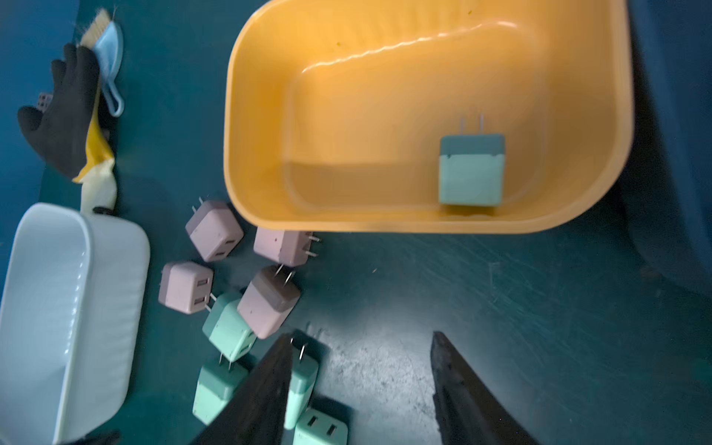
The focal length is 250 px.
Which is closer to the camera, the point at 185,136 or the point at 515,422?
the point at 515,422

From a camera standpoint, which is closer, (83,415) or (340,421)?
(340,421)

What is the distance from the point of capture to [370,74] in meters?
0.224

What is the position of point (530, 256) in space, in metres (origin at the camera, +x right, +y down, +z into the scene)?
(0.124, 0.030, 0.177)

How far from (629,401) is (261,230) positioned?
11.13 inches

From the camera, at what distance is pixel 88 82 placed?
334 mm

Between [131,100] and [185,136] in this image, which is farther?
[131,100]

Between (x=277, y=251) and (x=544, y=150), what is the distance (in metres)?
0.219

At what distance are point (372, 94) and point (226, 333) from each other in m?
0.247

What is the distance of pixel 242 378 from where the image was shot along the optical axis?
242 millimetres

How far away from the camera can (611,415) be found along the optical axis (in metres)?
0.157

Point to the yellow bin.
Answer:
(347,221)

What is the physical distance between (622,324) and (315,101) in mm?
278

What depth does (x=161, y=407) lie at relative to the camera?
11.41 inches

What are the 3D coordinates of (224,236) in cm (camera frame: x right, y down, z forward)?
(-12.9, 2.3, 24.6)

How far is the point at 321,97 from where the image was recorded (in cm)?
24.0

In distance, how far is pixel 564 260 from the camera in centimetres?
17.0

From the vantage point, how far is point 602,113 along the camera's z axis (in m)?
0.126
